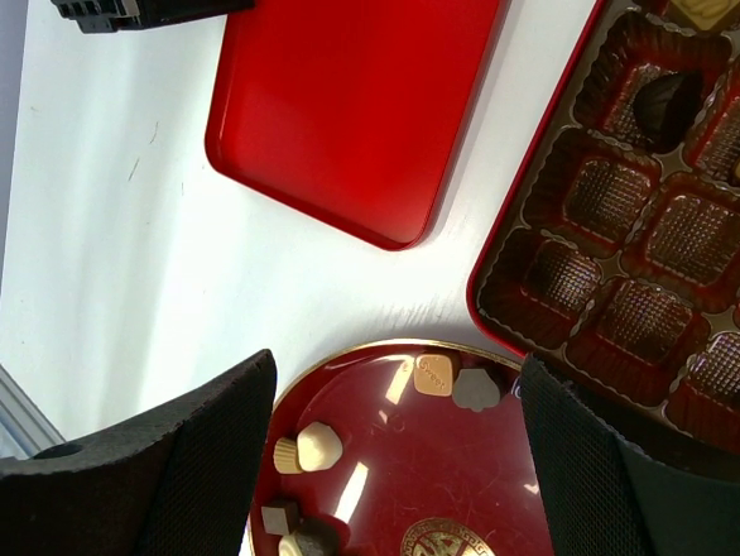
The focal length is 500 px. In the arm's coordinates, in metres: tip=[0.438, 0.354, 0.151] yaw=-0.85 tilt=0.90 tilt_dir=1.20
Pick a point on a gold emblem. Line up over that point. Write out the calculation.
Gold emblem: pixel (442, 550)
Spot straight below the gripper: (482, 331)
Gap right in the image ≈ -0.046 m
Gap up in the image ≈ -0.149 m
Image right, in the arm's axes = (cos(yaw), sin(yaw)) = (cos(-0.85), sin(-0.85)) = (0.660, -0.751)
Image up, in the arm's axes = (-sin(yaw), cos(yaw)) = (0.751, 0.660)
Move = gap right × image right + gap up × image up = -0.046 × (0.660, -0.751) + (-0.149) × (0.751, 0.660) = (-0.142, -0.064) m
Goal = tip + move = (0.438, 0.354) + (-0.142, -0.064) = (0.296, 0.290) m
Length of the move = √((-0.142)² + (-0.064)²) = 0.156 m
Already lined up (within 0.02 m)? 0.156 ≥ 0.02, so no
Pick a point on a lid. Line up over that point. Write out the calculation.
Lid: pixel (341, 97)
Spot straight below the gripper: (482, 331)
Gap right in the image ≈ -0.114 m
Gap up in the image ≈ 0.125 m
Image right, in the arm's axes = (cos(yaw), sin(yaw)) = (cos(-0.85), sin(-0.85)) = (0.660, -0.751)
Image up, in the arm's axes = (-sin(yaw), cos(yaw)) = (0.751, 0.660)
Move = gap right × image right + gap up × image up = -0.114 × (0.660, -0.751) + 0.125 × (0.751, 0.660) = (0.019, 0.168) m
Goal = tip + move = (0.438, 0.354) + (0.019, 0.168) = (0.457, 0.522) m
Length of the move = √(0.019² + 0.168²) = 0.169 m
Already lined up (within 0.02 m)? 0.169 ≥ 0.02, so no
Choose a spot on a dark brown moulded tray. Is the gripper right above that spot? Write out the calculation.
Dark brown moulded tray: pixel (661, 293)
Spot straight below the gripper: (482, 331)
Gap right in the image ≈ 0.066 m
Gap up in the image ≈ 0.019 m
Image right, in the arm's axes = (cos(yaw), sin(yaw)) = (cos(-0.85), sin(-0.85)) = (0.660, -0.751)
Image up, in the arm's axes = (-sin(yaw), cos(yaw)) = (0.751, 0.660)
Move = gap right × image right + gap up × image up = 0.066 × (0.660, -0.751) + 0.019 × (0.751, 0.660) = (0.058, -0.037) m
Goal = tip + move = (0.438, 0.354) + (0.058, -0.037) = (0.496, 0.317) m
Length of the move = √(0.058² + (-0.037)²) = 0.069 m
Lined up (within 0.02 m)? 0.069 ≥ 0.02, so no
